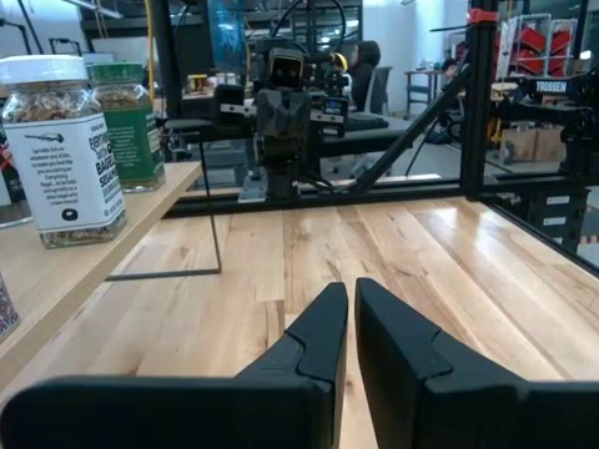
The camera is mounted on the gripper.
Lateral offset, tool tip to the green-lidded jar located at (121, 94)? (in centimeters)
Answer: 18.3 to the left
How close are the fingertips to the white-lidded jar located at (55, 125), distance-wise? (in centimeters) Leave out the unit.
Answer: 20.6
Would the hand remain short of the green-lidded jar located at (121, 94) following a 40 centimetres forward move along its axis? (yes/no)
Answer: no
